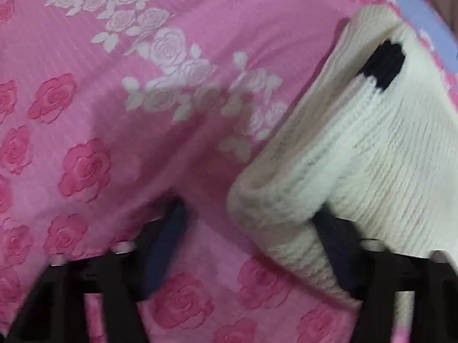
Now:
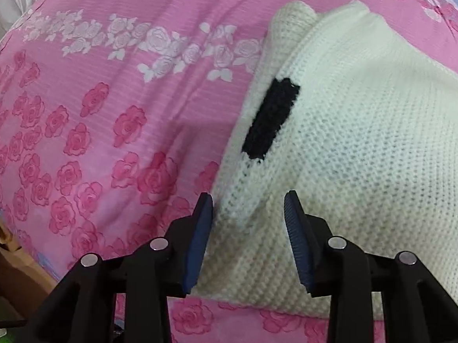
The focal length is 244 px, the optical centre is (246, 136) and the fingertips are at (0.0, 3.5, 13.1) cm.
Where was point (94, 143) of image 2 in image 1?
[34, 166]
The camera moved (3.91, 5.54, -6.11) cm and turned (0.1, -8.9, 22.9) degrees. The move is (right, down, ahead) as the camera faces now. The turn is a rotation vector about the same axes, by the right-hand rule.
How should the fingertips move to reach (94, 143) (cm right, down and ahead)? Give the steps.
In image 1: (34, 166)
Lens distortion: too large to triangulate
Depth by eye ≈ 17.6 cm
Right of the camera ≈ -12.8 cm
Down from the camera ≈ 0.5 cm
From the fingertips = (right, down, depth) - fingertips = (-12.8, 0.5, 17.6) - (0.0, 3.5, 13.1) = (-12.8, -3.0, 4.5) cm
If I closed now, would that point be between the fingertips? no
